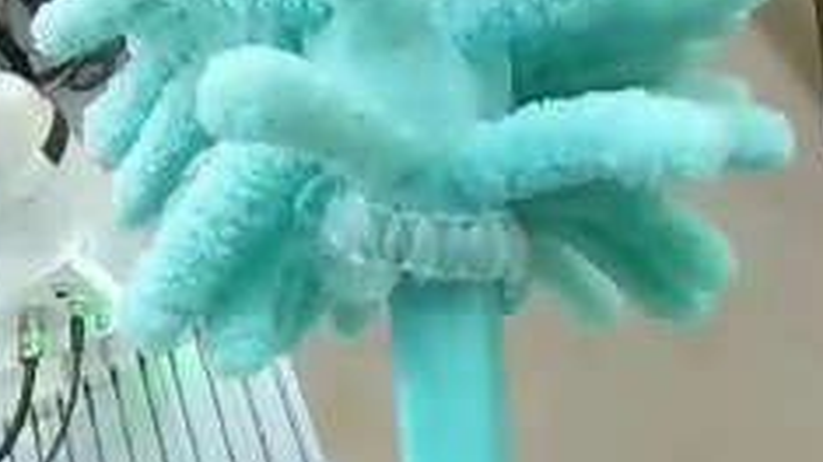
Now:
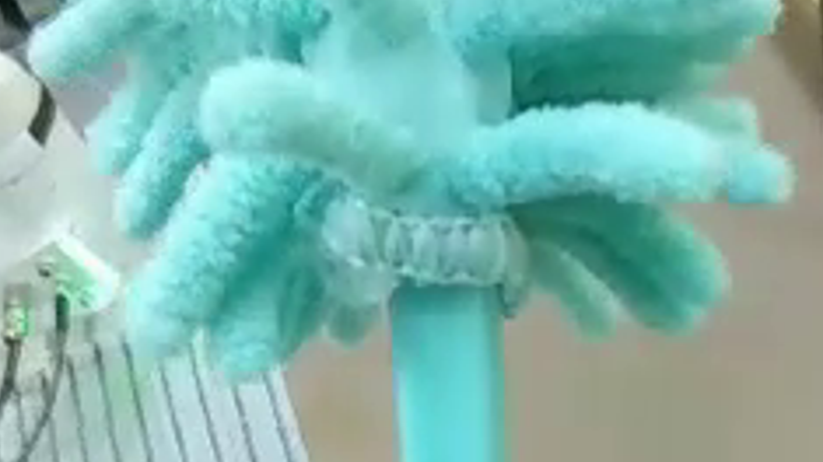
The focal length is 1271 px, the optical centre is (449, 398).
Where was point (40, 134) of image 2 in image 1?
[53, 155]
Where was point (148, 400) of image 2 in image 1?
[166, 416]
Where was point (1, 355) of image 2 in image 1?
[17, 376]
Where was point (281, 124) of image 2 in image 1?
moved
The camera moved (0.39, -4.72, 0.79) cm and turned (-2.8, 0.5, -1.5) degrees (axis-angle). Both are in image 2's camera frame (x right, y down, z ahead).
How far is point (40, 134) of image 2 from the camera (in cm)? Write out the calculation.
Same point in image 1: (53, 155)
Lens distortion: too large to triangulate
Depth by eye ≈ 103.4 cm
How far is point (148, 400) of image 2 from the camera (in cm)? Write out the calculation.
Same point in image 1: (166, 416)
Lens distortion: small
Without the rotation = (166, 416) rotated by (2.8, -0.5, 1.5) degrees = (155, 346)
Parallax in y = 346 - 400 = -54 px
Pixels from centre = 346 - 398 = -52 px
Depth = (focal length * move down - pixels from centre * move ahead) / parallax = (1271 * (-4.72) - (-52) * 0.79) / (-54) = (-5999.12 - (-41.08)) / (-54) = -5958.04 / (-54) = 110.3 cm
